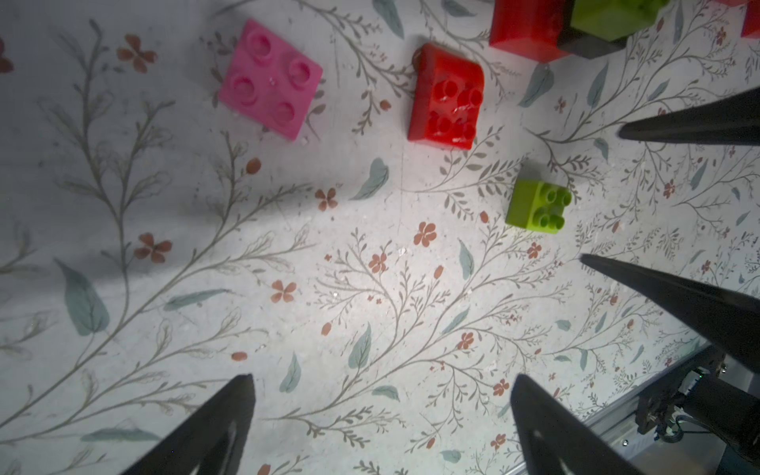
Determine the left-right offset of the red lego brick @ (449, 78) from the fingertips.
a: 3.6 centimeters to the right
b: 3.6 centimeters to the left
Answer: a
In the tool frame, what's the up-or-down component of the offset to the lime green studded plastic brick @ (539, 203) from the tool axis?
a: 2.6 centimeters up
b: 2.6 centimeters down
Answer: a
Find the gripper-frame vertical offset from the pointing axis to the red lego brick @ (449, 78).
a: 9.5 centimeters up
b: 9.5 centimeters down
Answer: a
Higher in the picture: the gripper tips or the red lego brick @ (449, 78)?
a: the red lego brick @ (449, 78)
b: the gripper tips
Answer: a
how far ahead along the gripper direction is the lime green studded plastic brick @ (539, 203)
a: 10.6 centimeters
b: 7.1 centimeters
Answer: a
